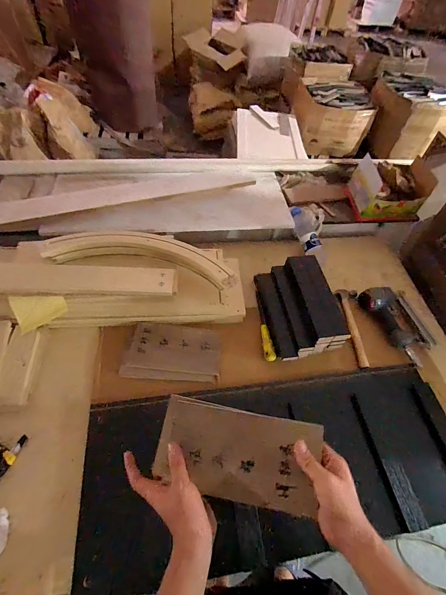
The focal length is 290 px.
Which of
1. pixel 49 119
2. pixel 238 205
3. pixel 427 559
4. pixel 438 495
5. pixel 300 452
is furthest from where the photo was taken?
pixel 49 119

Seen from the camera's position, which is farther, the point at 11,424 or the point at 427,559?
the point at 427,559

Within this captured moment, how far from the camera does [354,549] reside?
37.8cm

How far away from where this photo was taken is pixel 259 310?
92.7 centimetres

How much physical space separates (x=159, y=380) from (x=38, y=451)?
0.307 metres

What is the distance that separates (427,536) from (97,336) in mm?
1658

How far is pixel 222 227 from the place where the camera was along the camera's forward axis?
105.1 cm

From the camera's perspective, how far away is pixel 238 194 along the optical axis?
108.4 centimetres

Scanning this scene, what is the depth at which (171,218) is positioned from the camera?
1.055m

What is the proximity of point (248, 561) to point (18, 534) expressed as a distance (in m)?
0.460

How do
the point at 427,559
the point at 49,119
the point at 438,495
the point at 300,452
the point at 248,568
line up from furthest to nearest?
1. the point at 49,119
2. the point at 427,559
3. the point at 438,495
4. the point at 248,568
5. the point at 300,452

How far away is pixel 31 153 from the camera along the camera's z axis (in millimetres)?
2051

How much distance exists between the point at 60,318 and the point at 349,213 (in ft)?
3.693

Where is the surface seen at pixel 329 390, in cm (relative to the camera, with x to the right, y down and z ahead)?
(29.2, 25.5, 78.5)

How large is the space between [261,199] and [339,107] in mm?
1320

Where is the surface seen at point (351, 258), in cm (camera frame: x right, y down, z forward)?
(49.9, -15.0, 111.8)

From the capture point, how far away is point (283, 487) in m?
0.451

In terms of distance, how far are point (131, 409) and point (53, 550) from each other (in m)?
0.283

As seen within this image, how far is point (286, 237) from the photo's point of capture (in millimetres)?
1080

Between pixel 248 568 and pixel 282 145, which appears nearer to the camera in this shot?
pixel 248 568

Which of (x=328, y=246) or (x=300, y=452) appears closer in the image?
(x=300, y=452)

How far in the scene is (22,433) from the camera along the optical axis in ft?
2.228

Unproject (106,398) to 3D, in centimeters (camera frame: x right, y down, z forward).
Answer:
(-30.3, 26.4, 75.4)
